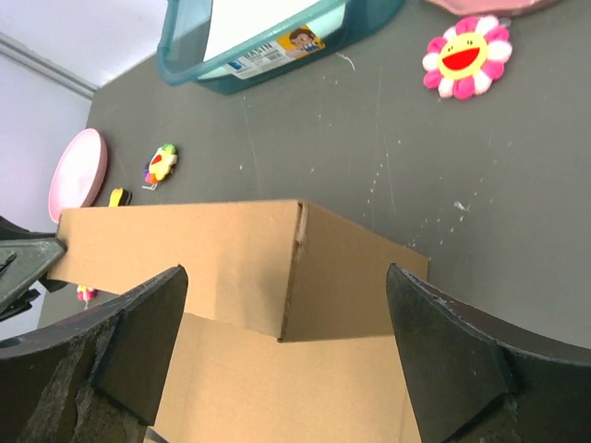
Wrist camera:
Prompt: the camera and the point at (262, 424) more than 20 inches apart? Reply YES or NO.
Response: NO.

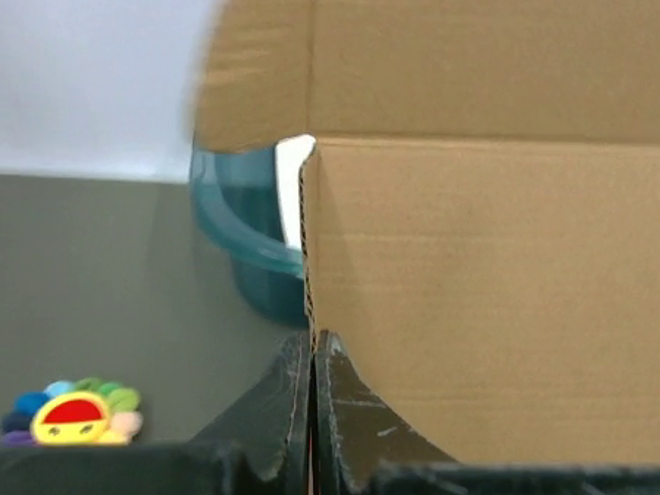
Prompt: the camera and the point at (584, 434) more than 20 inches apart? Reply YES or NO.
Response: NO.

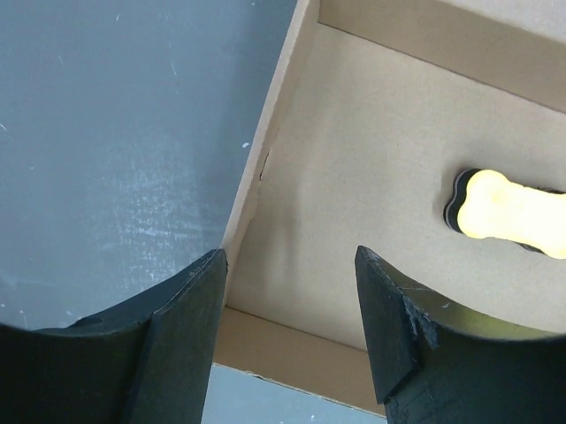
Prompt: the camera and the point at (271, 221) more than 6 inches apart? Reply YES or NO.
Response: YES.

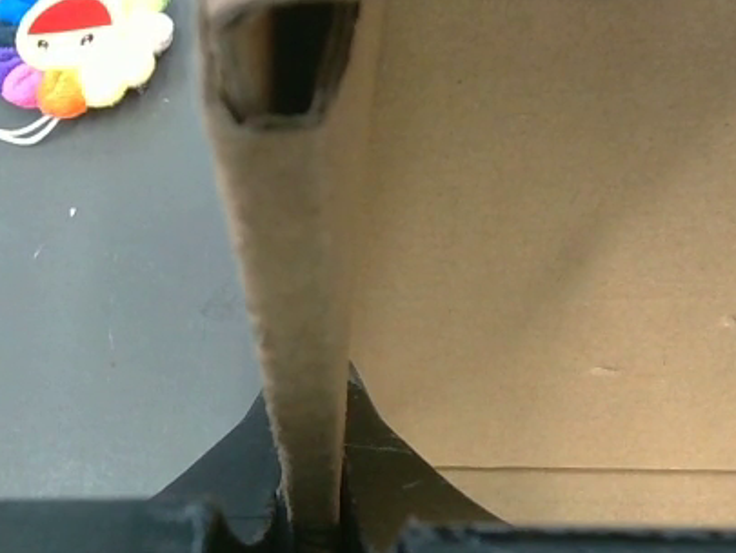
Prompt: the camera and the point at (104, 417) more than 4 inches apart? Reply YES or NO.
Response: YES.

